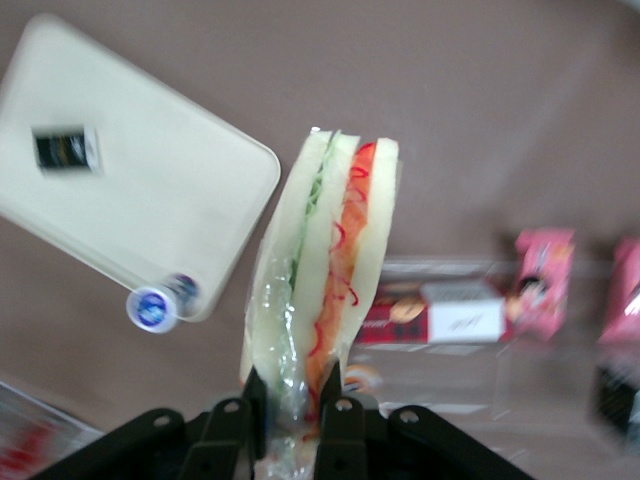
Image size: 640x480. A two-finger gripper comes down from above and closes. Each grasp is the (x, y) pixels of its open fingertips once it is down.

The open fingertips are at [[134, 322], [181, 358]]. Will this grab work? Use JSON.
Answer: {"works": false, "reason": "misses"}

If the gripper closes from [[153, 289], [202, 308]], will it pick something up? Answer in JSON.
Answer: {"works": false, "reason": "finger_hits_object"}

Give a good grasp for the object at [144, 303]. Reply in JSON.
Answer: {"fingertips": [[147, 276], [181, 328]]}

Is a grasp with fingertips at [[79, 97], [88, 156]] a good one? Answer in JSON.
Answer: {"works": false, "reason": "finger_hits_object"}

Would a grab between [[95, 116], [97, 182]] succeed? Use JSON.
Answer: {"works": true}

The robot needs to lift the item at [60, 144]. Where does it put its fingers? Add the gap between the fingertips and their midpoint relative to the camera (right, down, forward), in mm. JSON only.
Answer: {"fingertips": [[68, 124], [76, 179]], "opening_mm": 73, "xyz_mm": [-342, -120, 517]}

